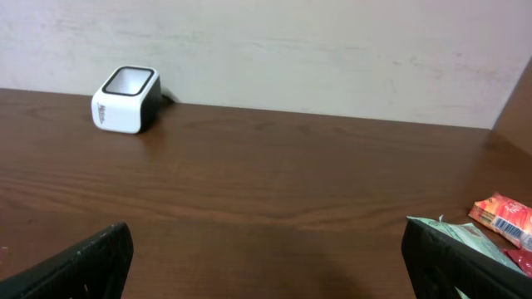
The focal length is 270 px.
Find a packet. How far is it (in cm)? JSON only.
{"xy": [501, 214], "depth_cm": 33.8}
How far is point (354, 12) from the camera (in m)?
0.520
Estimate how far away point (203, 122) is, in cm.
54.2
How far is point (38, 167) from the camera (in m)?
0.382
